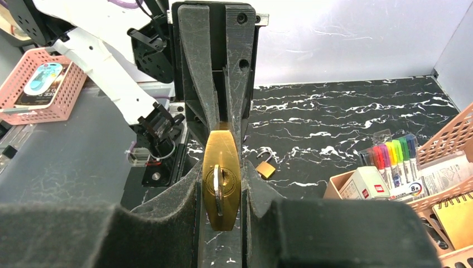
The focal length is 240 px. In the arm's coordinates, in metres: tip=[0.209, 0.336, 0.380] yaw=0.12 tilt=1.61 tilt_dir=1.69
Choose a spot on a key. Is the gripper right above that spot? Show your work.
Key: at (218, 192)
Spot straight below the gripper: below the picture
Error right in the picture ~ 0.004 m
Error up in the picture ~ -0.039 m, after correcting for the viewing angle (in raw pixels, the point is above the landing spot)
Picture right, in the arm's axes = (cos(yaw), sin(yaw)) = (cos(0.12), sin(0.12)) = (0.993, 0.120)
Picture up, in the arm's axes = (-sin(yaw), cos(yaw)) = (-0.120, 0.993)
Move = error right * picture right + error up * picture up = 0.004 * (0.993, 0.120) + (-0.039) * (-0.120, 0.993) = (0.009, -0.038) m
Target = tip + move = (0.209, 0.336) + (0.009, -0.038) = (0.218, 0.298) m
Length of the move = sqrt(0.009**2 + (-0.038)**2) = 0.039 m
Lined up (within 0.02 m)? 0.039 >= 0.02, so no
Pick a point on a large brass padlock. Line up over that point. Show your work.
Large brass padlock: at (221, 167)
Spot straight below the gripper: below the picture
Error right in the picture ~ 0.006 m
Error up in the picture ~ -0.029 m, after correcting for the viewing angle (in raw pixels, the point is above the landing spot)
Picture right, in the arm's axes = (cos(yaw), sin(yaw)) = (cos(0.12), sin(0.12)) = (0.993, 0.120)
Picture up, in the arm's axes = (-sin(yaw), cos(yaw)) = (-0.120, 0.993)
Move = error right * picture right + error up * picture up = 0.006 * (0.993, 0.120) + (-0.029) * (-0.120, 0.993) = (0.009, -0.028) m
Target = tip + move = (0.209, 0.336) + (0.009, -0.028) = (0.218, 0.308) m
Length of the move = sqrt(0.009**2 + (-0.028)**2) = 0.029 m
Already lined up (within 0.02 m)? 0.029 >= 0.02, so no
